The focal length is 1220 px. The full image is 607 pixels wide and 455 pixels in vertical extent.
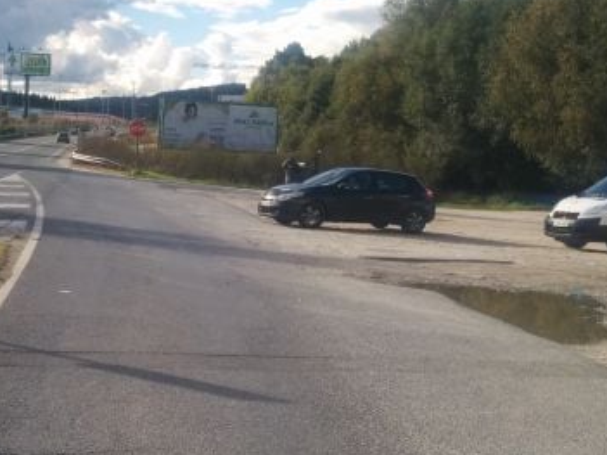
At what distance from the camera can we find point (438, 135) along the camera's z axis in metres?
57.8

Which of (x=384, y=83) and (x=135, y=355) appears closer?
(x=135, y=355)

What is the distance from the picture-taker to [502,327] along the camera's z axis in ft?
44.5

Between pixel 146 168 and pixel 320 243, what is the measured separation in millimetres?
45313

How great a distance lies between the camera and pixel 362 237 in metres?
28.6

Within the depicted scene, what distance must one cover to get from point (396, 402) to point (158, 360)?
221cm

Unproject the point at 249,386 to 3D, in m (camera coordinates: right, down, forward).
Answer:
(-0.40, 1.20, 9.15)

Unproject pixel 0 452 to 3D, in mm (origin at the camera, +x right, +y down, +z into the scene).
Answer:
(-1718, 1280, 6756)

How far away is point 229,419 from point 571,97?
39222 mm

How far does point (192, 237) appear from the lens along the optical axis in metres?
25.0

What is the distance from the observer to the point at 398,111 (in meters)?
64.1

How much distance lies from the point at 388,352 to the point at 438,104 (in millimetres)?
48831

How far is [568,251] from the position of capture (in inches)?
1052

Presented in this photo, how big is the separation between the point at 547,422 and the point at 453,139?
49342mm

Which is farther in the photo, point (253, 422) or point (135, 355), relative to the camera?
point (135, 355)

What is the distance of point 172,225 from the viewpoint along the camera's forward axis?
28539 millimetres

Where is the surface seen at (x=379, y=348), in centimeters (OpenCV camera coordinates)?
(70, 112, 1131)

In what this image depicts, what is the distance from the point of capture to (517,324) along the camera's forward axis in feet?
46.5

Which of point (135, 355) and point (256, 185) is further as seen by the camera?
point (256, 185)

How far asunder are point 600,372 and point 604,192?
58.6ft

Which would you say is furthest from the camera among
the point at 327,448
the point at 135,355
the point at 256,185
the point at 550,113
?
the point at 256,185

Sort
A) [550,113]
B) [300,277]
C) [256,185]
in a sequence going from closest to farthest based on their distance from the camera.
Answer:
[300,277]
[550,113]
[256,185]

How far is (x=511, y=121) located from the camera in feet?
170
